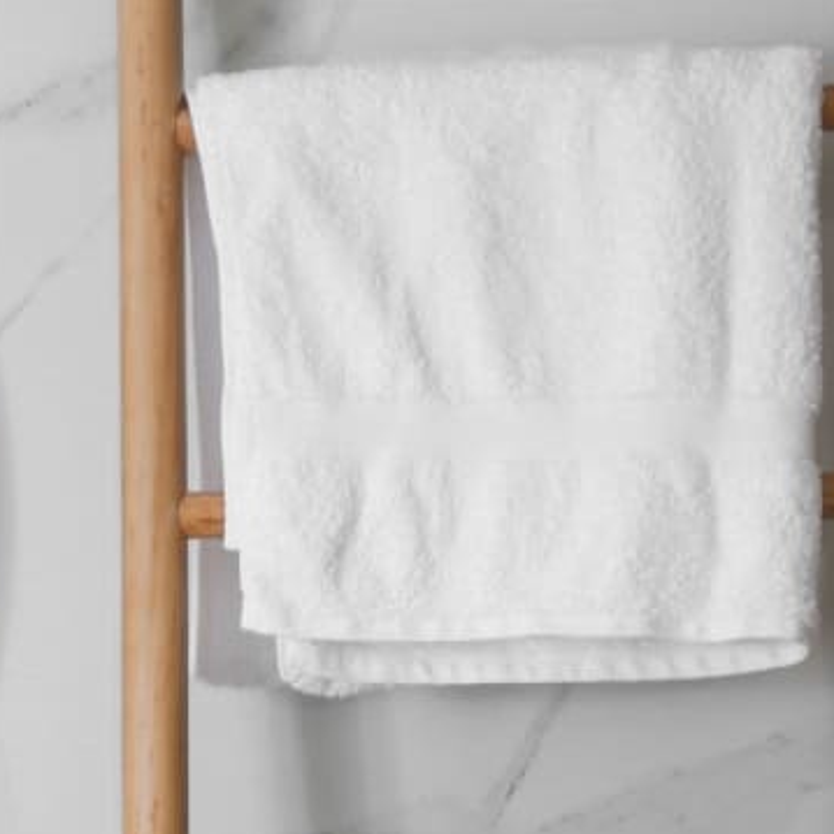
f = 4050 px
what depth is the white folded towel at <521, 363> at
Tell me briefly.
It's about 2.12 m away.
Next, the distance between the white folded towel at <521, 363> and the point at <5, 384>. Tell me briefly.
Approximately 0.30 m.
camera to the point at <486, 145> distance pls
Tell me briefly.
Maybe 2.13 m.
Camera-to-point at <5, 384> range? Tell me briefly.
I'd say 2.26 m.
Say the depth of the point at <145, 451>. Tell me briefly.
2.16 m, roughly.
